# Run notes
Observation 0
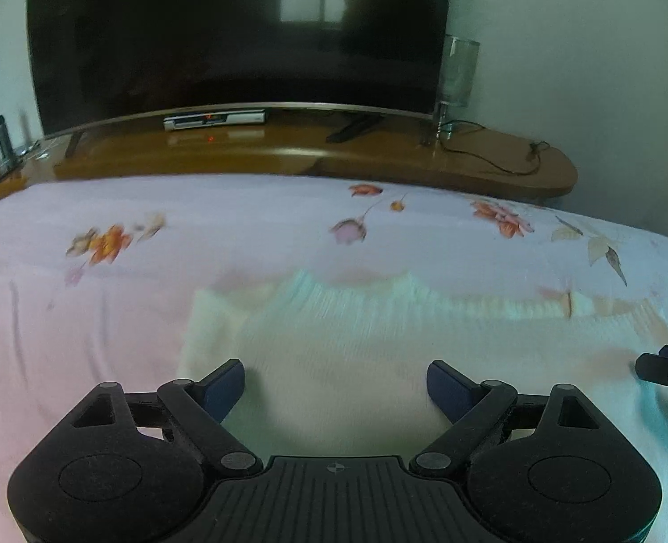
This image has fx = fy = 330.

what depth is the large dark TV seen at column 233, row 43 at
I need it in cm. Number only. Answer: 60.5
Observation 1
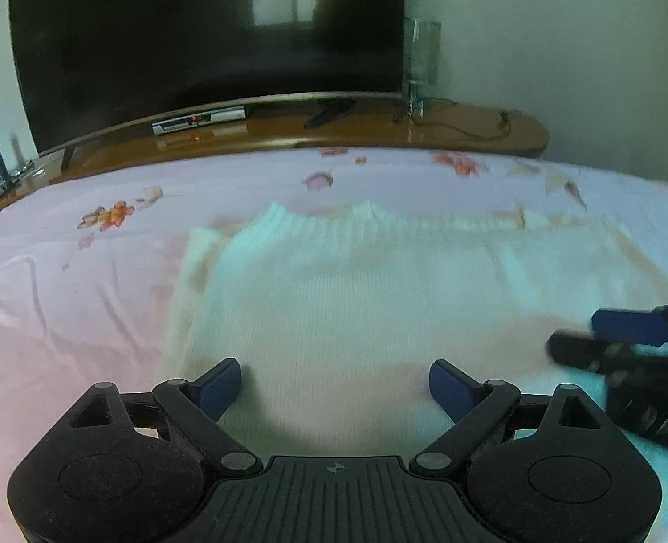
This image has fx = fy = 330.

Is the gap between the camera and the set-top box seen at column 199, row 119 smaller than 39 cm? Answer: No
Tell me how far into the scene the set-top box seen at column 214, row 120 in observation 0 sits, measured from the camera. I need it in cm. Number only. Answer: 73.8
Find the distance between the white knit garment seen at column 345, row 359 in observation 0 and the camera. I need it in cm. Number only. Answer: 18.1
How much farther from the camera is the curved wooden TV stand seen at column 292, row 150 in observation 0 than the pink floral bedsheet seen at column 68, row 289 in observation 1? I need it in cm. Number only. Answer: 44.1
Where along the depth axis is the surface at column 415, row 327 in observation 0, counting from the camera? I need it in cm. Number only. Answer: 20.1
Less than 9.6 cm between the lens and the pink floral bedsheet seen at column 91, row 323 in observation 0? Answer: No
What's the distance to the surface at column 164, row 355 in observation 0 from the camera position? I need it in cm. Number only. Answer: 17.5
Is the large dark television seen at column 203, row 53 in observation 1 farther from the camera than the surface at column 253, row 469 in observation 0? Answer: Yes
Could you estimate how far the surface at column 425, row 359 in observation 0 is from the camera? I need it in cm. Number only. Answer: 18.3
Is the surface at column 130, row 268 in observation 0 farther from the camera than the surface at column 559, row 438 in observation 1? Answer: Yes
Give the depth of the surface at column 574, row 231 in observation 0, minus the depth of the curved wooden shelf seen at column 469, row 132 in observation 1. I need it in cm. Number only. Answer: -40.2
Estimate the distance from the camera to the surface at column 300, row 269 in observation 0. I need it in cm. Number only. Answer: 24.1
